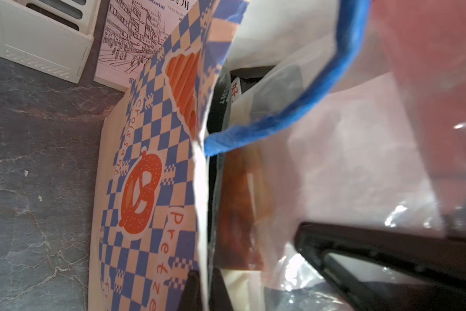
left or right the sketch book at [133, 25] - left
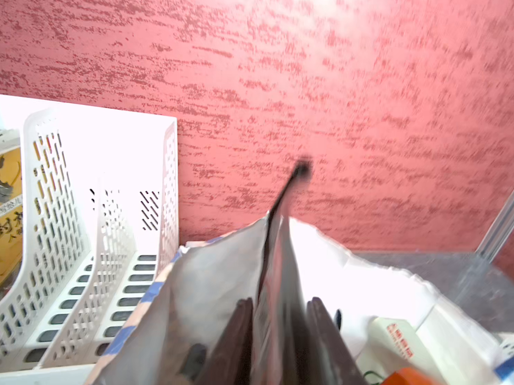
left or right the white pouch at [395, 338] - right
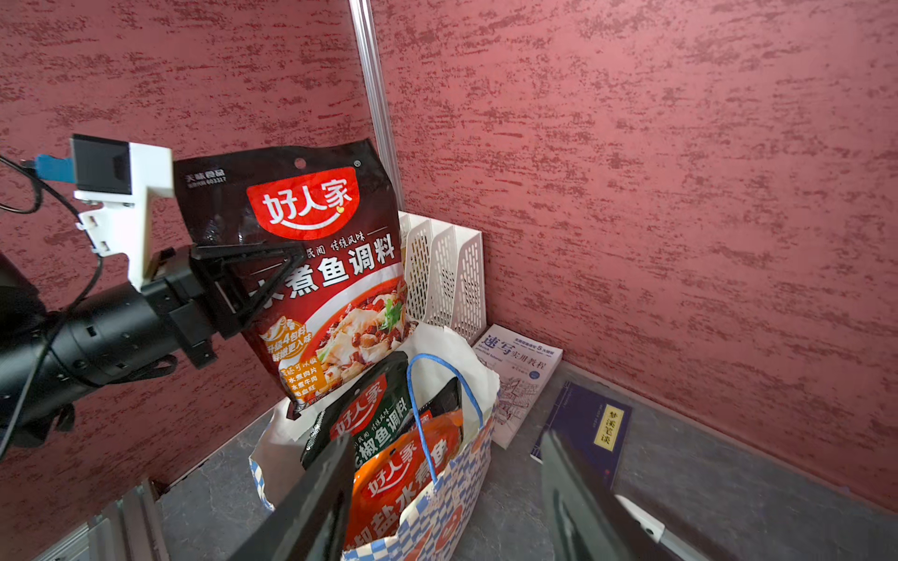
left or right the dark green-and-black condiment packet at [374, 413] - left
